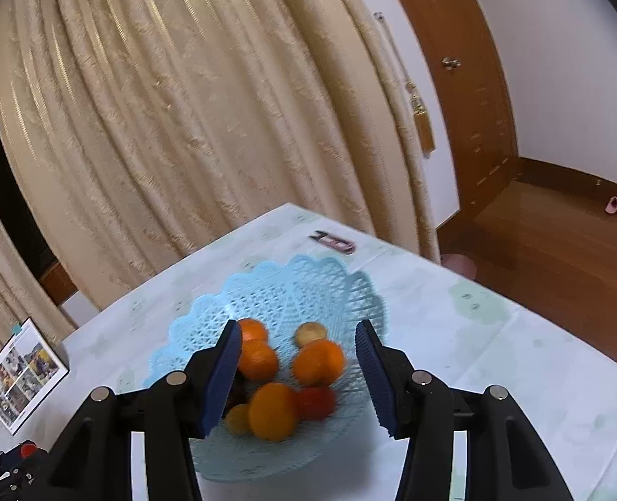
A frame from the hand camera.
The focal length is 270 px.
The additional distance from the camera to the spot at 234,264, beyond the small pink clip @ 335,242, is 5.7 cm.
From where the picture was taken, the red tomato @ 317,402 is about 15.5 cm away.
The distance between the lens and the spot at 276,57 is 63.0 cm.
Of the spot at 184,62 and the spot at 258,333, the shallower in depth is the spot at 258,333.
